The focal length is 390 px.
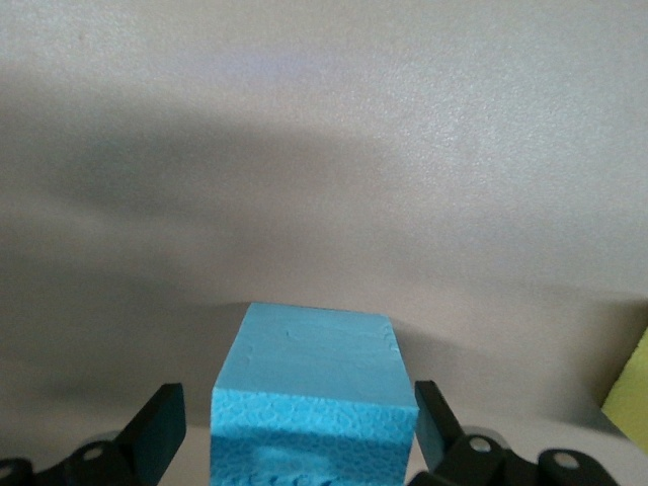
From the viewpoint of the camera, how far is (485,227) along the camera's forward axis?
157 mm

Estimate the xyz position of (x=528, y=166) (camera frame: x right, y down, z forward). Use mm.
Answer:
(78, -30, 151)

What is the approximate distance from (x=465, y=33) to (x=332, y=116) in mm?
56

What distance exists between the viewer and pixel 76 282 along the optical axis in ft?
0.54

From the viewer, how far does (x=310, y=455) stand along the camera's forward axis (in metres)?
0.11

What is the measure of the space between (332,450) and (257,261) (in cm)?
7.8

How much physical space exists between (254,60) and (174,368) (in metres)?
0.13

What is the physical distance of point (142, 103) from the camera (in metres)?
0.15

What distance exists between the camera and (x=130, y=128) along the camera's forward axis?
14.9 cm

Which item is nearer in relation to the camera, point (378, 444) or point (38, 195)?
point (378, 444)

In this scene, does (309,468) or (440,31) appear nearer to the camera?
(309,468)

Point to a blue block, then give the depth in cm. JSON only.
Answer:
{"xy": [315, 400], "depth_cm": 10.8}

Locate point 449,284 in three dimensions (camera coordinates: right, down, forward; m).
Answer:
(0.051, 0.016, 0.163)

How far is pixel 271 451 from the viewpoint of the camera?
0.11m

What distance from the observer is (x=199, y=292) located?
16.5 cm

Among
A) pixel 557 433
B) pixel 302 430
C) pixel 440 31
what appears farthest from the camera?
pixel 557 433

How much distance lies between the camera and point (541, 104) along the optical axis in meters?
0.14

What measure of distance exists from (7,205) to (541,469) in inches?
8.07
